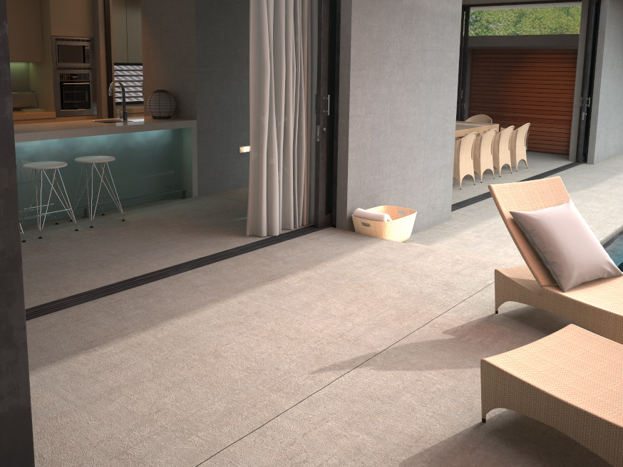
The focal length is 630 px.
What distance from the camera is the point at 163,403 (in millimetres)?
3039

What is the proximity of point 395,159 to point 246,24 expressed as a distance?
8.53 ft

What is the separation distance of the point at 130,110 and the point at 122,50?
2.86 ft

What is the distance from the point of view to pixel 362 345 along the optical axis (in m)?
3.66

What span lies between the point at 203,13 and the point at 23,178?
8.75ft

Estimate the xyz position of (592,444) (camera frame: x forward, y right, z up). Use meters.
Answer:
(2.48, 1.06, -0.79)

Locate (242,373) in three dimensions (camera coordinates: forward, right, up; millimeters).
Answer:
(3328, -354, -713)

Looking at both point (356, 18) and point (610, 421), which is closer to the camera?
point (610, 421)

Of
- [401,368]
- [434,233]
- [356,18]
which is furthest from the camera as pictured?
[434,233]

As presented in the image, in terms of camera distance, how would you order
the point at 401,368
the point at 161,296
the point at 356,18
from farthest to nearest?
the point at 356,18 > the point at 161,296 > the point at 401,368

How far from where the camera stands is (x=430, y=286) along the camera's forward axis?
462 cm

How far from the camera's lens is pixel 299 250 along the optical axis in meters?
5.41

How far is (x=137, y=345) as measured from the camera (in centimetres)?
362

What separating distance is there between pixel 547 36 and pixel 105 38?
9916mm

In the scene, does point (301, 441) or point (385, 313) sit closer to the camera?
point (301, 441)

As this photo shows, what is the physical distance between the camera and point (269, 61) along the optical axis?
5.41 metres

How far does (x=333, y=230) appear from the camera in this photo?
239 inches

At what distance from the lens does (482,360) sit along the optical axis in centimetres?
286

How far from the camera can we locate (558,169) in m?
11.5

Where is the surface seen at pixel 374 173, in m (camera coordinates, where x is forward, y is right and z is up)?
(6.29, 0.63, 0.61)

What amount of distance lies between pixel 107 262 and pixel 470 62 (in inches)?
606

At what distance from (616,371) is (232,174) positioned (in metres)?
5.59

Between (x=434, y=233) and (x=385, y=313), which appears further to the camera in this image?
(x=434, y=233)
